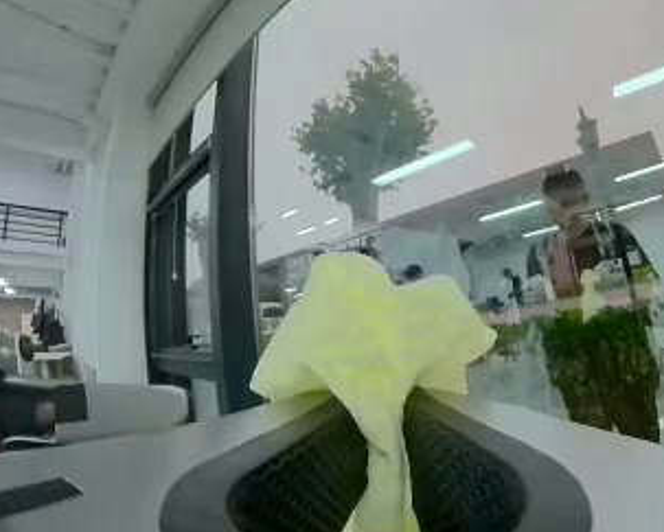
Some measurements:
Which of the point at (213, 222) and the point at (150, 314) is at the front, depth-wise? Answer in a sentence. Out of the point at (213, 222) and the point at (150, 314), closest to the camera is the point at (213, 222).
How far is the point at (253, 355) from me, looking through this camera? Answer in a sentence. The distance between the lens and the point at (253, 355) is 1077 mm.
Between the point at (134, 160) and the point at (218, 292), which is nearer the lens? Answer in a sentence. Between the point at (218, 292) and the point at (134, 160), the lens is nearest to the point at (218, 292).
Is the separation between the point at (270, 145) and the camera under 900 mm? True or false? False
